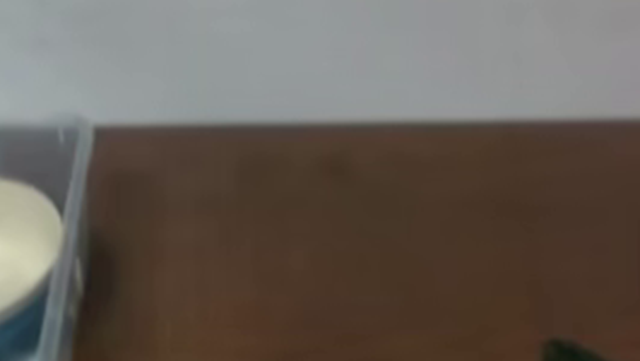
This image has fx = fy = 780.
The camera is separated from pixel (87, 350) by 634 mm.
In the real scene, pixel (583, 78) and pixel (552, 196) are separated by 148 mm, point to point.
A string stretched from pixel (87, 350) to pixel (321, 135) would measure 370 mm.
